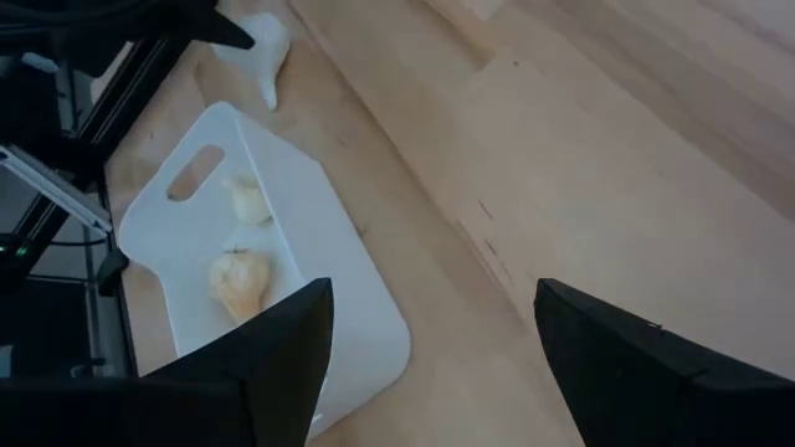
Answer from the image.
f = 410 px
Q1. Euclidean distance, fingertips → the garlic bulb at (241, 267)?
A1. around 0.201 m

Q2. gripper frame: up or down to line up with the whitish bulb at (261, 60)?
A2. up

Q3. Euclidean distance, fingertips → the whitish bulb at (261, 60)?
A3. around 0.312 m

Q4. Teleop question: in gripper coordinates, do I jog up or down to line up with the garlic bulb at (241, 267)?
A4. down

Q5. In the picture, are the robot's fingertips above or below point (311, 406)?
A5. above

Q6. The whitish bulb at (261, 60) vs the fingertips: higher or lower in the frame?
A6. higher

